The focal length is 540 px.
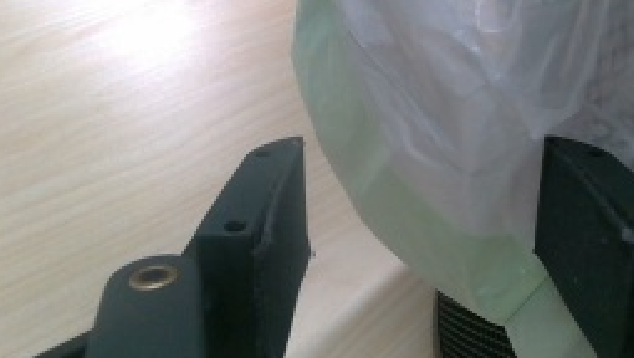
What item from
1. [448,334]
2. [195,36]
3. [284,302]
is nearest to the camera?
[284,302]

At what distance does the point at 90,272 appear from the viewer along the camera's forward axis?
0.25 m

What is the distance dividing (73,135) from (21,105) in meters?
0.04

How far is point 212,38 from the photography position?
0.37 metres

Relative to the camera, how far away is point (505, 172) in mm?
93

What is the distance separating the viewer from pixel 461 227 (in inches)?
3.73

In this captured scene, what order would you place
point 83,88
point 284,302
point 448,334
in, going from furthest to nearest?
point 83,88 > point 448,334 > point 284,302

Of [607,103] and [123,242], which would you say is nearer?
[607,103]

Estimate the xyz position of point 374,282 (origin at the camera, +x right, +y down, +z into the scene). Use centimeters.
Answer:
(2.7, 4.8, 25.6)

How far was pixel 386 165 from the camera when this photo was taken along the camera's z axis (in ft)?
0.32

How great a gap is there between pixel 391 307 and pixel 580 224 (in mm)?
175

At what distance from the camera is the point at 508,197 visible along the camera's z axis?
94mm

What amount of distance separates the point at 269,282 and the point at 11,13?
38.1 centimetres

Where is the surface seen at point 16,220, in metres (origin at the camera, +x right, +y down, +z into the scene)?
(-0.140, 0.019, 0.270)

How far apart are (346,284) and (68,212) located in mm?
139

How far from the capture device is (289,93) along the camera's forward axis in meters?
0.34

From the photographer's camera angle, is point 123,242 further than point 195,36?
No

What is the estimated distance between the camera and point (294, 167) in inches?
3.62

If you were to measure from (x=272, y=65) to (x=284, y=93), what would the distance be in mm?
28

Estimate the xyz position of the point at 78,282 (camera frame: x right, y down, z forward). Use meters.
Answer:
(-0.103, 0.045, 0.250)

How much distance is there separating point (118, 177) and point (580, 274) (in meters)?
0.25

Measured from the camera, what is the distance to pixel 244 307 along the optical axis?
0.241 feet

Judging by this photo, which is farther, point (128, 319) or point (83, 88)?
point (83, 88)
